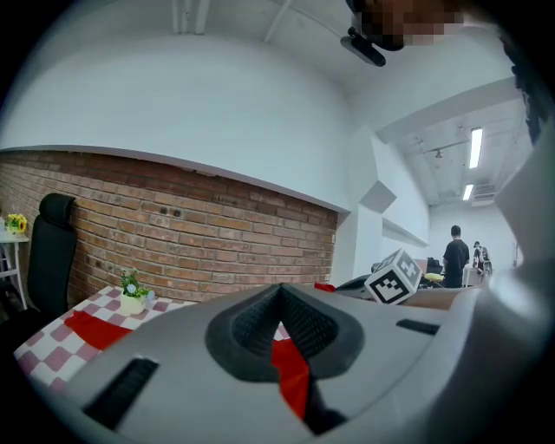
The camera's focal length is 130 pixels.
Operator: Please report the distance between the lens and the spot at (x=362, y=205). Reply in plain English.
Robot: 885 millimeters, roughly.
Operator: distance from camera to the spot at (x=371, y=292)? Reply in plain English.
Robot: 187 millimeters, roughly.
Operator: Could you estimate how far the spot at (x=221, y=213) is from the camera? Reply in plain English.
Robot: 653 millimeters or so.
Operator: So how far away from us is the spot at (x=397, y=221) in this picture? Reply in plain English.
Robot: Depth: 1314 millimeters.
Operator: how far apart the spot at (x=226, y=228) and the spot at (x=371, y=292)
Reply in plain English.
Robot: I get 650 millimeters.
Operator: Going by depth from the camera, is the spot at (x=344, y=180) the nearer one relative to the spot at (x=167, y=194)?
Robot: no
Operator: Looking at this photo, what's the depth of the spot at (x=226, y=228)? Reply in plain English.
Robot: Its depth is about 661 millimeters.
